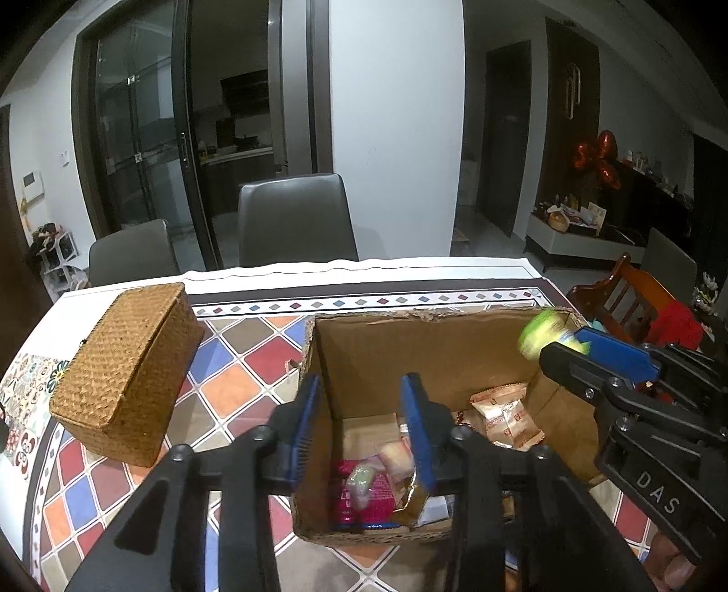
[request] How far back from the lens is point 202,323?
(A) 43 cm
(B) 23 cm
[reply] A
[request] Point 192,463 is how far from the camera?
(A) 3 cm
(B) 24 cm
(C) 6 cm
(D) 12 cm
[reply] C
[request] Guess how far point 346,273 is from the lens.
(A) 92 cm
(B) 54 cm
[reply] B
